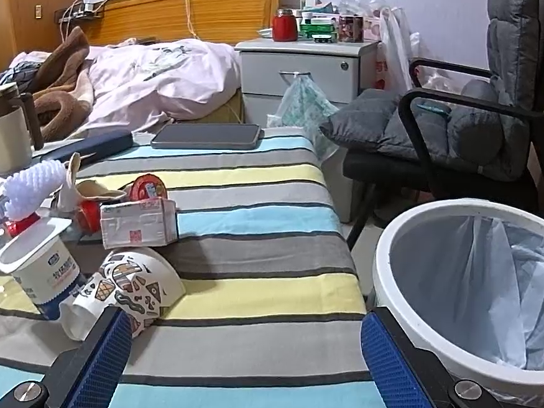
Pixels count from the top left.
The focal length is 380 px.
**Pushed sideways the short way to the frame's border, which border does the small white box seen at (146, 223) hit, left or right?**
left

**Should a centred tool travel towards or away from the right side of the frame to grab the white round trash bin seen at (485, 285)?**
towards

